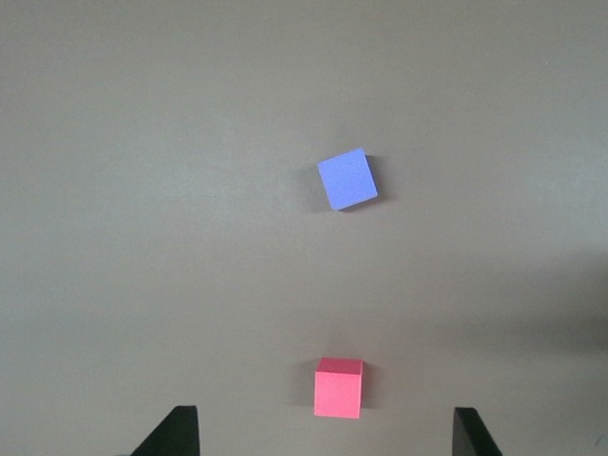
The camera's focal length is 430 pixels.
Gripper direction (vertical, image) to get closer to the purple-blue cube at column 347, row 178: up.
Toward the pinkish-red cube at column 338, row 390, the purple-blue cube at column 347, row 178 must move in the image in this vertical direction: down.
